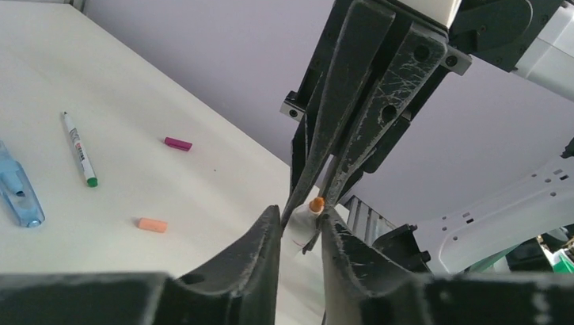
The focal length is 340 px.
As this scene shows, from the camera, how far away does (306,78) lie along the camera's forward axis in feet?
0.717

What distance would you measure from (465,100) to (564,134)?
18.7 cm

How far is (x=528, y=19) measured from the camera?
0.223m

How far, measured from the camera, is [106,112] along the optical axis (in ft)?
1.701

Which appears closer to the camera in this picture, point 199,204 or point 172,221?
point 172,221

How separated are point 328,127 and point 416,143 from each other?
55.5 cm

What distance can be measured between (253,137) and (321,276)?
0.363 meters

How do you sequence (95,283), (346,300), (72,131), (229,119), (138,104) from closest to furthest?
(95,283) < (346,300) < (72,131) < (138,104) < (229,119)

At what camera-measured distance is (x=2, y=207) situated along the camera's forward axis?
33.5cm

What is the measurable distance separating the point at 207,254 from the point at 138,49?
533 millimetres

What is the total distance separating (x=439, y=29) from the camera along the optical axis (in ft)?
0.533

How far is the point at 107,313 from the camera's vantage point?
33 mm

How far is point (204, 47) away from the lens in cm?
71.6

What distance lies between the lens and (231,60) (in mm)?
711

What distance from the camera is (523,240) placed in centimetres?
36.1

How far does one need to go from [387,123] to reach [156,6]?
0.688 m

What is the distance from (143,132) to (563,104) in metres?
0.712

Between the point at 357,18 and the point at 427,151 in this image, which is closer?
the point at 357,18

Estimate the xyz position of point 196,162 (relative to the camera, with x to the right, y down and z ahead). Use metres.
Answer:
(-0.142, 0.001, 0.546)

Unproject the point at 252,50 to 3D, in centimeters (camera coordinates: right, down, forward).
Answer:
(-6.7, -22.4, 69.3)

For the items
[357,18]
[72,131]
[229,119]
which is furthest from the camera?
[229,119]

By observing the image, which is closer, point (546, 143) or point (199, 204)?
point (199, 204)

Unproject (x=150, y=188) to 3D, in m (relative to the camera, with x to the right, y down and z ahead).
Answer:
(-0.179, 0.034, 0.453)
